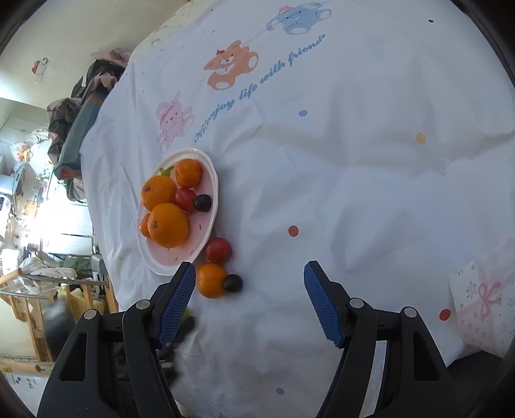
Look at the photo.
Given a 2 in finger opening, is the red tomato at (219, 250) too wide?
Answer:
no
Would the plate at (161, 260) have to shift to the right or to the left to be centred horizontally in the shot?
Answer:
right
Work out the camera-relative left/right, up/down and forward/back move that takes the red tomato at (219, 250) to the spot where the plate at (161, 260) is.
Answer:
left by 4.1 in, then down by 1.2 in, then forward by 2.4 in
